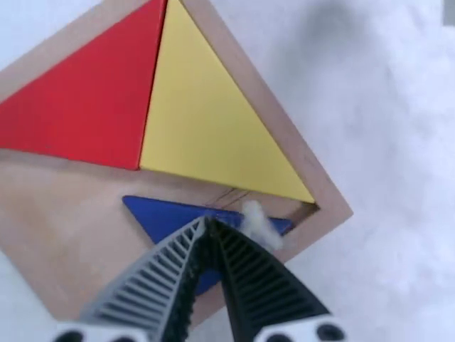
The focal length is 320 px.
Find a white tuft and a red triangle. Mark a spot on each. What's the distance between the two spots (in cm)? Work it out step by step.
White tuft: at (259, 224), depth ~ 12.9 cm
Red triangle: at (79, 99), depth ~ 12.5 cm
Difference across the image ~ 8.6 cm
Depth difference = 12.9 - 12.5 = 0.4 cm
Distance = sqrt(difference across the image**2 + depth difference**2) = sqrt(8.6**2 + 0.4**2) = 8.6 cm
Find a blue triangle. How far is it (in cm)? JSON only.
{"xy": [160, 211], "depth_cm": 13.1}
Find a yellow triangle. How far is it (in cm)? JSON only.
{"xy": [206, 127], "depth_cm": 12.7}
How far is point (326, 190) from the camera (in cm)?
13.0
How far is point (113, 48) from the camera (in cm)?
12.5
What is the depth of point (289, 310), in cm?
8.4
